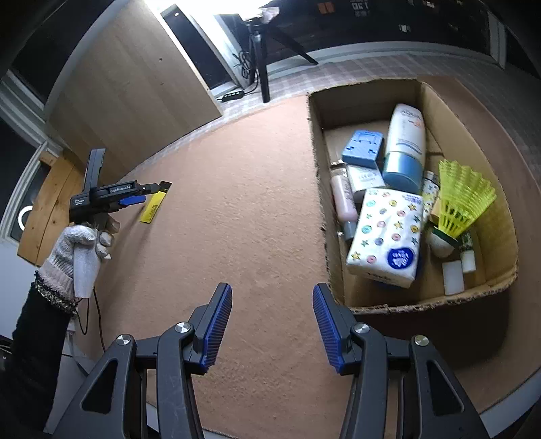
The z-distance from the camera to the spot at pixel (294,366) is 17.1 cm.
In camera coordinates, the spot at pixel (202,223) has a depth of 29.6 cm.
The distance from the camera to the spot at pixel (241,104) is 41.1 cm.
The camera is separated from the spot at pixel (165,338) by 6.6 cm.
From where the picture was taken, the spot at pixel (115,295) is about 33.7 cm away.
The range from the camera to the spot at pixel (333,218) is 18.5 cm.
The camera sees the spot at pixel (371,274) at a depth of 14.1 cm.
